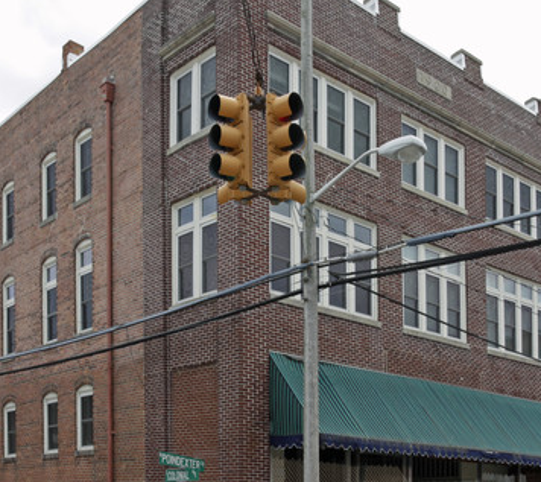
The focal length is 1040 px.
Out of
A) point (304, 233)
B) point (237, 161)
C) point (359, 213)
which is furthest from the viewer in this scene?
point (359, 213)

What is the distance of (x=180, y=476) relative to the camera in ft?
58.1

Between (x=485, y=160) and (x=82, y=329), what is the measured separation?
11.4 m

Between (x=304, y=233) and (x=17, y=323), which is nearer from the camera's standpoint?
(x=304, y=233)

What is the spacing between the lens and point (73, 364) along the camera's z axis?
2497cm

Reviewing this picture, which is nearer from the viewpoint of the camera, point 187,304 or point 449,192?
point 187,304

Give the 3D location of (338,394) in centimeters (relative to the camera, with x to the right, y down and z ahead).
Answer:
(130, 296, 2016)

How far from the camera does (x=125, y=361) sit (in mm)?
22735

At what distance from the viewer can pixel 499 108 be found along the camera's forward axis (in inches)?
1126

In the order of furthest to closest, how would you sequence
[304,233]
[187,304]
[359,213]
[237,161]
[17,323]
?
[17,323]
[359,213]
[187,304]
[304,233]
[237,161]

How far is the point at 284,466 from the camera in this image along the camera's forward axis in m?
19.9

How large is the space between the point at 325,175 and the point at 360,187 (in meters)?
1.23

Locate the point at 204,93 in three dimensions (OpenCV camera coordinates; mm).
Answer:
(-1357, -3027, 21425)

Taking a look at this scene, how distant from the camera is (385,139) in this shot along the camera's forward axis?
78.0 feet

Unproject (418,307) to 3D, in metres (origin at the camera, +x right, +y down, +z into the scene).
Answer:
(3.47, 1.56, 24.49)

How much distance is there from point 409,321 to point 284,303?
4848 mm

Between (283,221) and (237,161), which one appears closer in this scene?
(237,161)

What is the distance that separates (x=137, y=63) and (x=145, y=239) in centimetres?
411

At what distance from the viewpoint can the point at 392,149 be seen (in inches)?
560

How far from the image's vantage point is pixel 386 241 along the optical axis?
2350cm

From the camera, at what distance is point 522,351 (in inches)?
1116

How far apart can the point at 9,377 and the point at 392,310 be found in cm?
1121

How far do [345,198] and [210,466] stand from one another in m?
6.38
